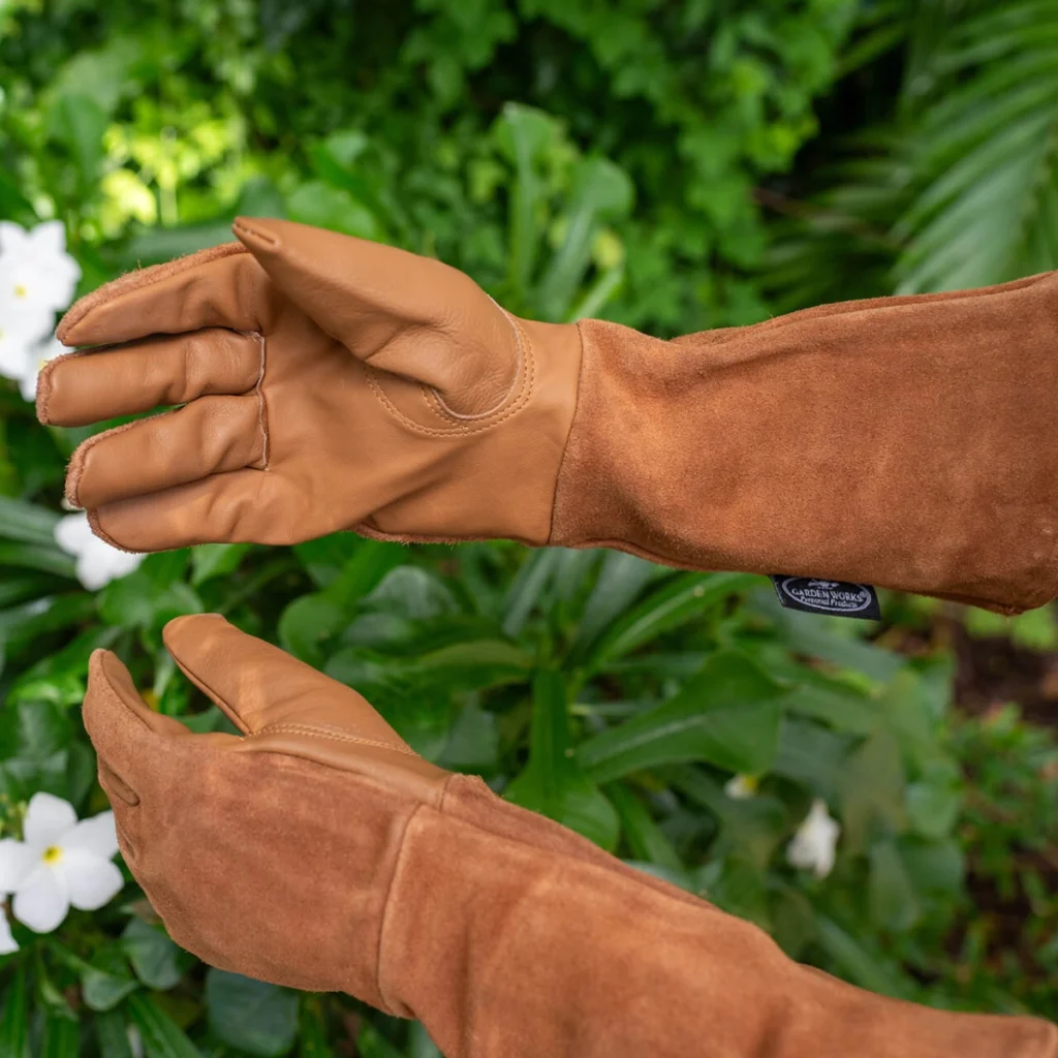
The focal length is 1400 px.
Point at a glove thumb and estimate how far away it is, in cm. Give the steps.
Pixel: (292, 705)
Opposite edges: (165, 630), (438, 789)
Span in pixels = √((438 − 165)² + (789 − 630)²) = 316 px
True span ≈ 11.2 cm
Distance = focal length × true span ÷ span in pixels = 1400 × 11.2 ÷ 316 = 49.6 cm
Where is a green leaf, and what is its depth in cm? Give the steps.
Pixel: (697, 724)
Opposite edges: (581, 763), (780, 697)
Span in pixels = √((780 − 581)² + (763 − 697)²) = 210 px
True span ≈ 9.7 cm
Distance = focal length × true span ÷ span in pixels = 1400 × 9.7 ÷ 210 = 64.7 cm
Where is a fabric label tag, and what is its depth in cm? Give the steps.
Pixel: (828, 597)
Opposite edges: (772, 582), (880, 608)
Span in pixels = √((880 − 772)² + (608 − 582)²) = 111 px
True span ≈ 4.4 cm
Distance = focal length × true span ÷ span in pixels = 1400 × 4.4 ÷ 111 = 55.5 cm
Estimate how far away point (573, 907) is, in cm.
42.8
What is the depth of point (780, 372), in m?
0.532
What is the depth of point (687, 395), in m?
0.545
